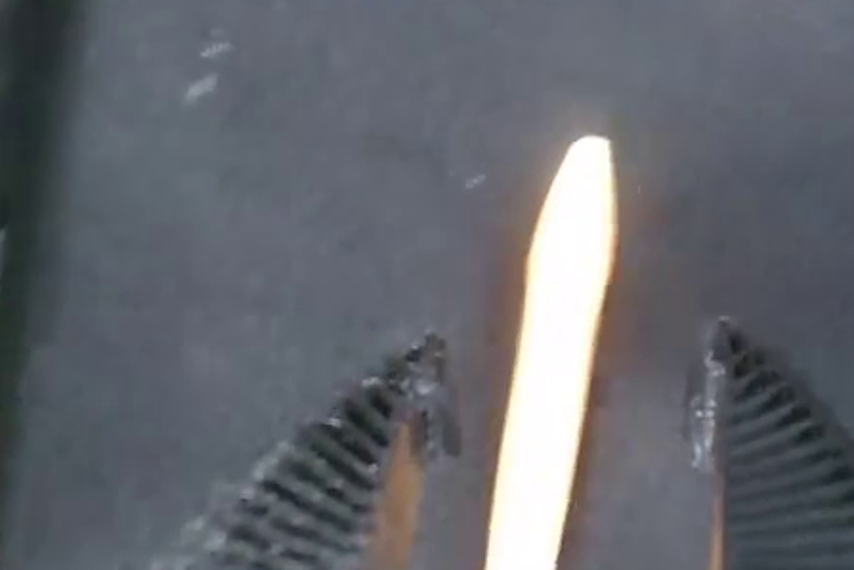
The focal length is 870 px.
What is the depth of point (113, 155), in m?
0.13
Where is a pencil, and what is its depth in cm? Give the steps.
Position in the image: (543, 429)
Opposite edges: (505, 420), (583, 431)
Span in pixels = √((583 - 505)² + (431 - 420)²) = 79 px
True span ≈ 1.2 cm
Depth = focal length × true span / span in pixels = 870 × 1.2 / 79 = 13.2 cm
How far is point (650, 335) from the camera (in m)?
0.14
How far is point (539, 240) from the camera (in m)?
0.13
